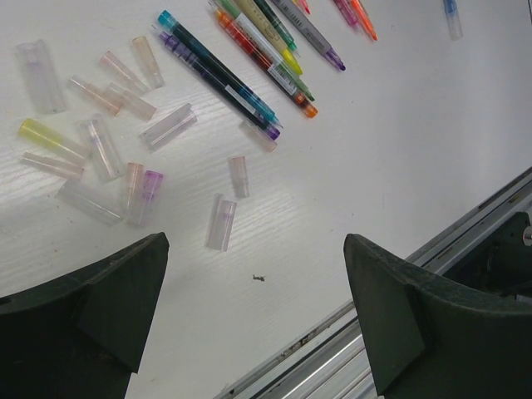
### Should the TCP slide left or right to align with the pink pen seen at (x=347, y=17)?
Right

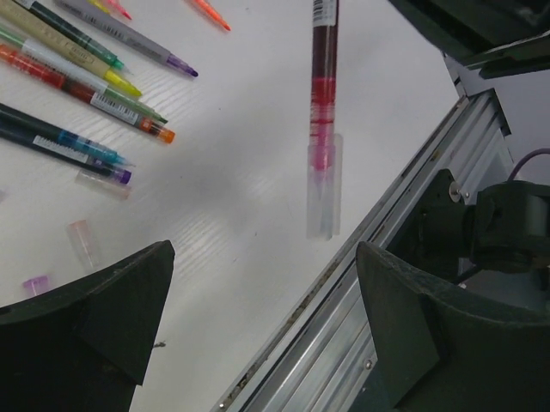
### Should the TCP slide left or right to align with the purple-tinted cap seen at (x=174, y=62)?
Left

